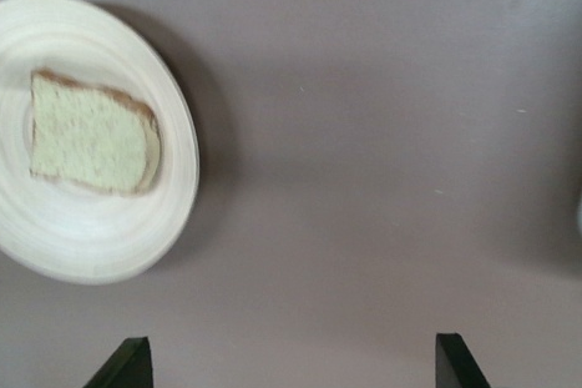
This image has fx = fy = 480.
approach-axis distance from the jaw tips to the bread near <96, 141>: 336 millimeters
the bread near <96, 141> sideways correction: Left: 220 millimeters
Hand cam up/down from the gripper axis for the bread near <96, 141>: Up
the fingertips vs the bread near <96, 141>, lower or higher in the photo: Lower
